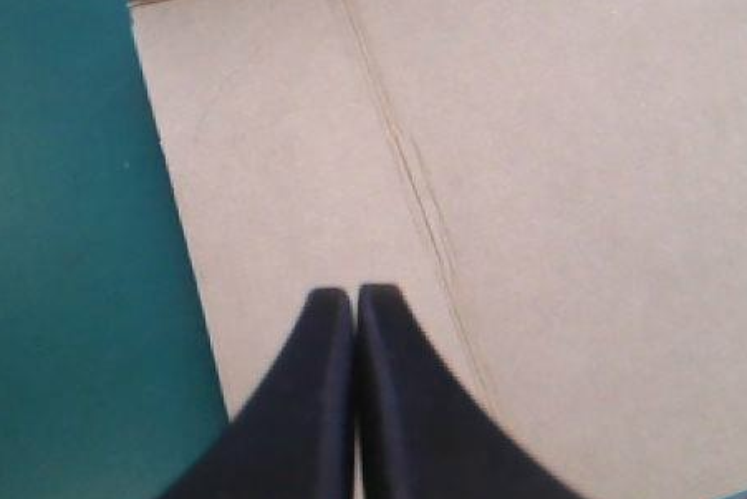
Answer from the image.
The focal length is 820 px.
To reach the box seen at [570, 156], the hand has to go right.
To be level with the box seen at [570, 156], the gripper must still advance 22 centimeters.
